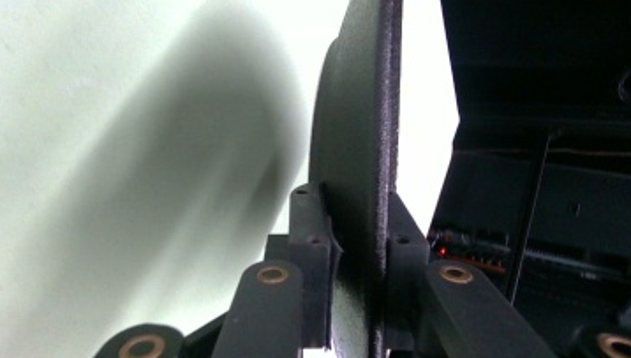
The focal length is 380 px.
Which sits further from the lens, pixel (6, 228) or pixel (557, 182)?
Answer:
Pixel (557, 182).
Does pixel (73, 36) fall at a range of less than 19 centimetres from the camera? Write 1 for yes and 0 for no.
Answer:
1
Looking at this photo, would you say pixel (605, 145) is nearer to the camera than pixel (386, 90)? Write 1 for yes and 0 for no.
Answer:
0
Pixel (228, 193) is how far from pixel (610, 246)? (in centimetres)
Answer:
160.8 centimetres.
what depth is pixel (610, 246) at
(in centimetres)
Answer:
137.1 centimetres.
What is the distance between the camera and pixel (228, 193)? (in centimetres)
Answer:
22.6 centimetres.
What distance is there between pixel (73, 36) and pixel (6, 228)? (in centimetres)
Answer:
7.7 centimetres.
